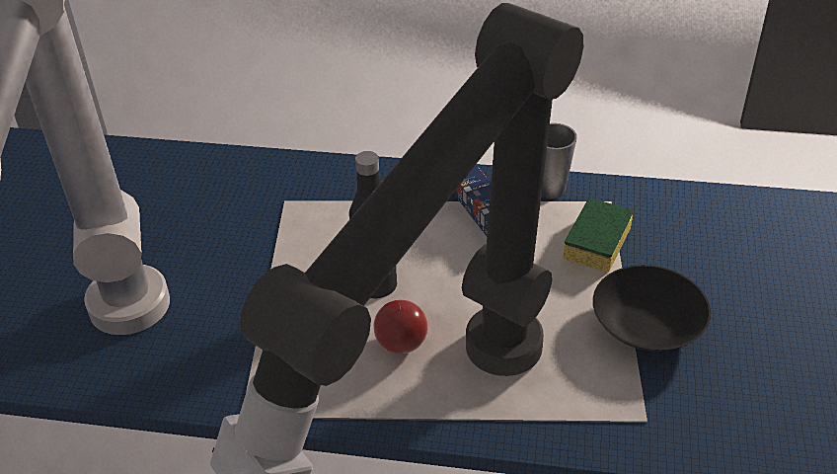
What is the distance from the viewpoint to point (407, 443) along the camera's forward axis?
1254 mm

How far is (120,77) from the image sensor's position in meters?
2.951

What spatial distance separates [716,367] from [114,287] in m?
0.813

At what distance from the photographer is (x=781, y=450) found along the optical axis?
1.233 meters

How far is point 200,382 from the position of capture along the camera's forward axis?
4.378 feet

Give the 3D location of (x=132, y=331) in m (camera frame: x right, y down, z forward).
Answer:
(-0.396, 0.131, 1.394)

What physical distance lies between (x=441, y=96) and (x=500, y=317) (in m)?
1.640

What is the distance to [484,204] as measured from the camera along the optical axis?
4.990 feet

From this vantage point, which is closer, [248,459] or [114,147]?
[248,459]

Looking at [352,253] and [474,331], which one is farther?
[474,331]

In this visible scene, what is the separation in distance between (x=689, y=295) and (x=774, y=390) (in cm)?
17.2

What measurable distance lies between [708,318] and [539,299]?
24.7 cm

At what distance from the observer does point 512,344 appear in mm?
1312

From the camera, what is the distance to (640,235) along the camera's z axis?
152.2 cm

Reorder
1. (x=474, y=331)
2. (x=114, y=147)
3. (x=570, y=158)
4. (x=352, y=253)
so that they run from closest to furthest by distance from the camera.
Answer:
(x=352, y=253)
(x=474, y=331)
(x=570, y=158)
(x=114, y=147)

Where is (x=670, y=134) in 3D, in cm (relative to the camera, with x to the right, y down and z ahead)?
(67.3, -27.3, 268.2)

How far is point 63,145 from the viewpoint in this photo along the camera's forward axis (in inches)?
47.28
